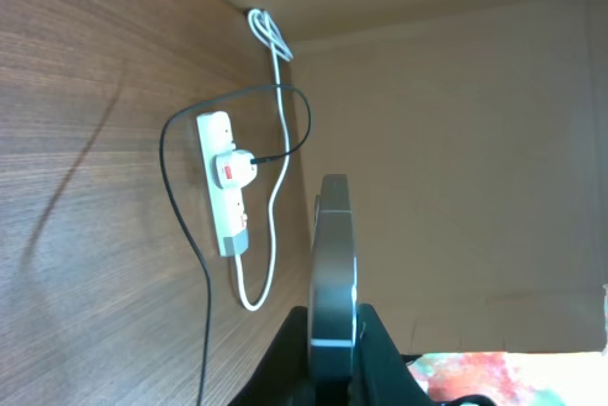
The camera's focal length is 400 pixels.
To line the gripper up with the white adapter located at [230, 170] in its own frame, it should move 0.132m left and 0.141m down.
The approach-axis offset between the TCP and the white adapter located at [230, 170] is 0.405m.
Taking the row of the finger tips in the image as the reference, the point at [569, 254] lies above it.
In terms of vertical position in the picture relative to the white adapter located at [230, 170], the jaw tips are further down.
